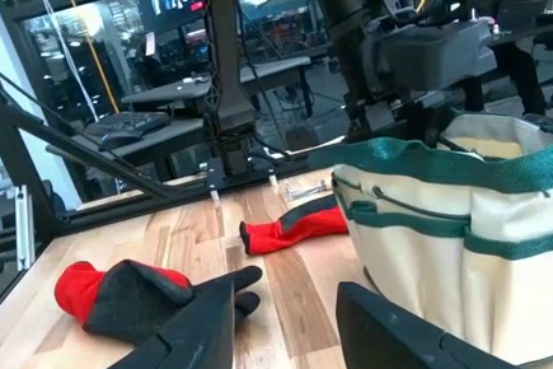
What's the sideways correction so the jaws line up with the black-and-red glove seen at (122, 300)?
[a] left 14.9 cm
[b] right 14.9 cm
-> a
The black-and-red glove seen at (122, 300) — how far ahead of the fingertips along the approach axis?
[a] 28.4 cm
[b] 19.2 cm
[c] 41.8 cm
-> a
